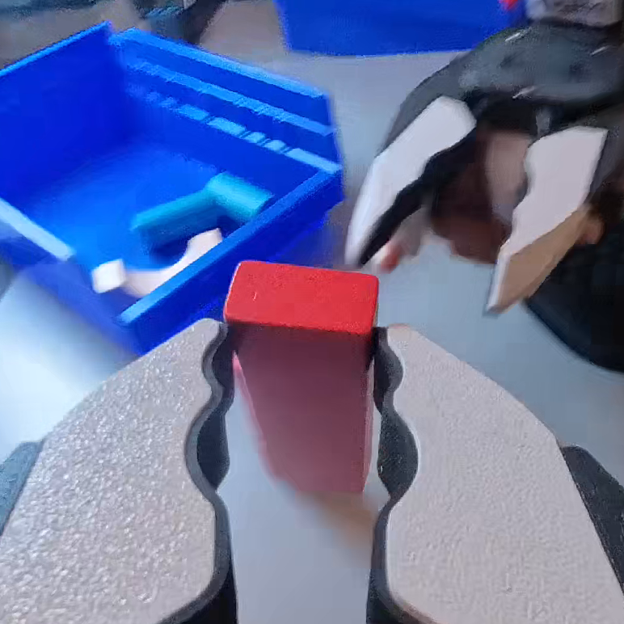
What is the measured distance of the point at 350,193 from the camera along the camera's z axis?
0.559 metres

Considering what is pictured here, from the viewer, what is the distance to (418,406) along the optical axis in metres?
0.101

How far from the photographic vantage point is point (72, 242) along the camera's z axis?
1.820 feet

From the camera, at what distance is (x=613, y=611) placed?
2.67 inches
